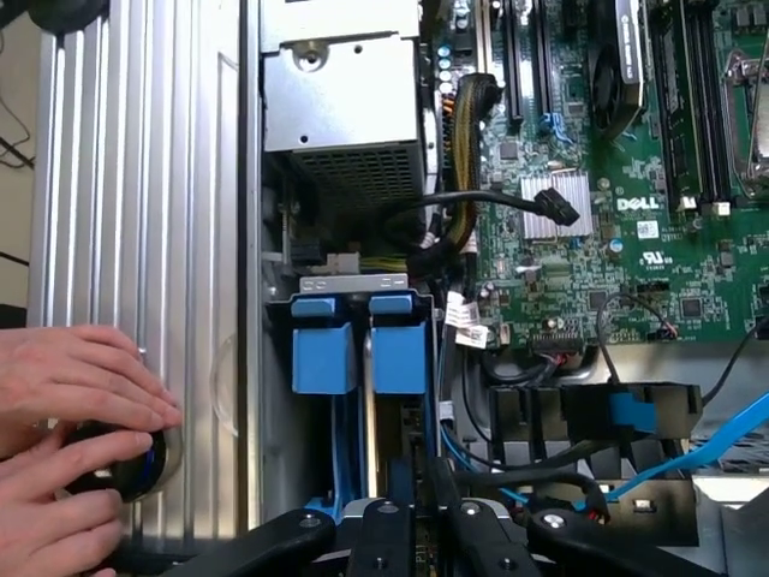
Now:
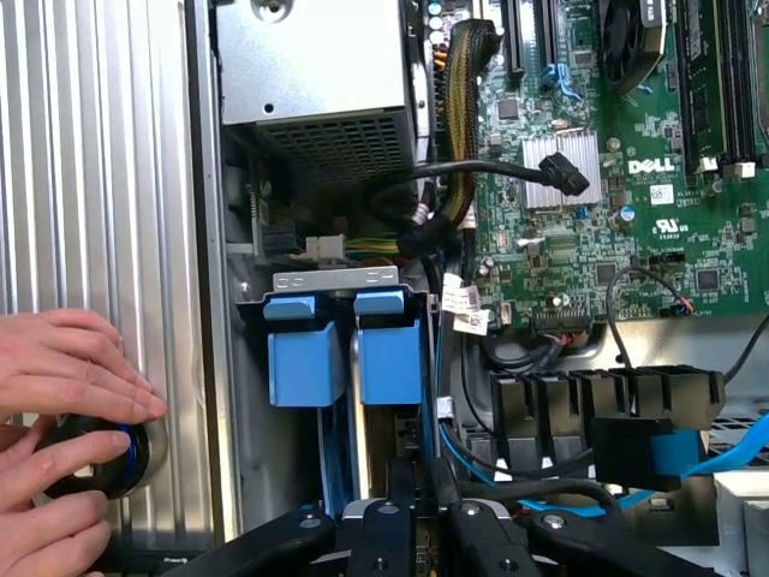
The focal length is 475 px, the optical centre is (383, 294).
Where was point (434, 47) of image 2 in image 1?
[443, 96]
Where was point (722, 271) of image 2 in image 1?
[705, 300]
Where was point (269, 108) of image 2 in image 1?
[304, 139]
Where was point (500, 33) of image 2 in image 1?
[501, 85]
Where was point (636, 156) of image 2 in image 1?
[624, 195]
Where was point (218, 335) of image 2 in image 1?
[251, 326]
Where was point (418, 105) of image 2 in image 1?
[428, 145]
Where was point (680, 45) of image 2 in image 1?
[661, 100]
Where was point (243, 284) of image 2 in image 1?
[272, 288]
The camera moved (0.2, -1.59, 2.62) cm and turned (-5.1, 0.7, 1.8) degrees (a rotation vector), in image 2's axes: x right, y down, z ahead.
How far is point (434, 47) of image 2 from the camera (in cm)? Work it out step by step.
In image 1: (443, 96)
Lens distortion: small
Without the rotation = (443, 96) rotated by (5.1, -0.7, -1.8) degrees = (432, 43)
Shift in y = 43 − 47 = -4 px, too small to triangulate
Depth ≈ 28.7 cm
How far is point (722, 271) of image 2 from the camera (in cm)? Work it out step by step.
In image 1: (705, 300)
Lens distortion: small
Without the rotation = (705, 300) rotated by (5.1, -0.7, -1.8) degrees = (697, 248)
Shift in x = 697 − 722 = -25 px
Pixels from centre = 697 − 383 = 314 px
Depth = (focal length × move right − pixels from centre × move ahead) / shift = (475 × 0.2 − 314 × 2.62) / (-25) = (95 − 822.68) / (-25) = -727.68 / (-25) = 29.1 cm
